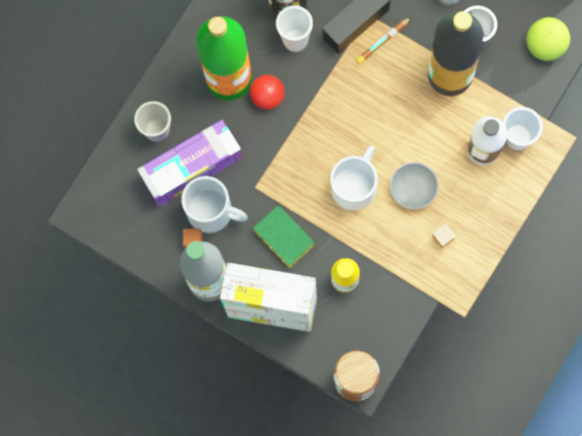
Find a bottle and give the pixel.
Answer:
[203, 270]

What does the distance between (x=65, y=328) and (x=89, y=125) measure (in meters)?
0.506

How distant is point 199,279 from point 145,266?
0.240m

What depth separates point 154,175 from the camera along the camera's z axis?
2943 millimetres

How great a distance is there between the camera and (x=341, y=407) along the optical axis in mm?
3704

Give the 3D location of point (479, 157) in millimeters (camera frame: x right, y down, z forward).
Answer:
(355, -114, 2952)

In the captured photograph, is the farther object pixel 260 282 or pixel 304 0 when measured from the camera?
pixel 304 0

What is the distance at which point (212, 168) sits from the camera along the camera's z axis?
296.5cm

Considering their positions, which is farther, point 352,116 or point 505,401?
point 505,401

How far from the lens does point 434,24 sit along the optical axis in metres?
3.065

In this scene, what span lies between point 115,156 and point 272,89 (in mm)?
330

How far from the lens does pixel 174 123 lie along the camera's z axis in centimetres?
303.6

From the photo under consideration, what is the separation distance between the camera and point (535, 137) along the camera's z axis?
294.8 centimetres

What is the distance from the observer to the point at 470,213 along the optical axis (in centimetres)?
297.8

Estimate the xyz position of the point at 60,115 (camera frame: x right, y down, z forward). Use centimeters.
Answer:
(-56.9, -25.3, 388.0)

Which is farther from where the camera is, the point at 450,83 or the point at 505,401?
the point at 505,401

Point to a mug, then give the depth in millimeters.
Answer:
[354,182], 2994 millimeters

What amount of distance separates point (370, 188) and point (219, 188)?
0.945 feet

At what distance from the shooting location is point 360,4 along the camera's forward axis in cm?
301.4
